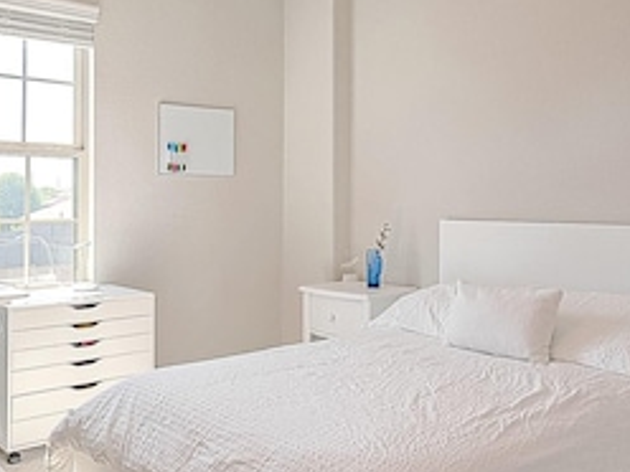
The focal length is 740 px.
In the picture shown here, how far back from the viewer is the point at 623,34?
329 cm

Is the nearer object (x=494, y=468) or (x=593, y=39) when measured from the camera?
(x=494, y=468)

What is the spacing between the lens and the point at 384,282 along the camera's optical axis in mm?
4376

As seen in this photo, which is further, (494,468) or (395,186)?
(395,186)

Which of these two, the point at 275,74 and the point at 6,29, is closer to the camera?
the point at 6,29

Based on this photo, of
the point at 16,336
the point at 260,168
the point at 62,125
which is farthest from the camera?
the point at 260,168

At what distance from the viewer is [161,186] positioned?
436 cm

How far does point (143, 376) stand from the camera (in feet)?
8.32

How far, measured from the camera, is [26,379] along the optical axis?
3.38 meters

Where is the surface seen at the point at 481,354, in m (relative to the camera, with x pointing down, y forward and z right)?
(0.46, 2.92, 0.65)

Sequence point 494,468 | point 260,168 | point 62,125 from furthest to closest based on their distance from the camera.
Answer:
point 260,168 → point 62,125 → point 494,468

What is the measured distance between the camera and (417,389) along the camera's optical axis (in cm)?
244

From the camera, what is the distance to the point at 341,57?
457cm

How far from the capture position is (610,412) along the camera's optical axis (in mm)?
2228

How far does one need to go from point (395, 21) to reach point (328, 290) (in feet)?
5.31

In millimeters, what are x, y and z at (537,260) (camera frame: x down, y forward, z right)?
(114, 3571, 1072)

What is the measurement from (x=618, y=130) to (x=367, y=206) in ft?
5.32

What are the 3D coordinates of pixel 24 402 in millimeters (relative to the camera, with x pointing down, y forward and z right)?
(750, 3369, -1317)

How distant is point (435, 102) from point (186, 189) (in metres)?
1.57

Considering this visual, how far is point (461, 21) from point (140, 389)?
8.61 ft

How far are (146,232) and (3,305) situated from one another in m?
1.17

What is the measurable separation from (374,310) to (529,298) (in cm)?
113

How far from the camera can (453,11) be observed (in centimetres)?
397
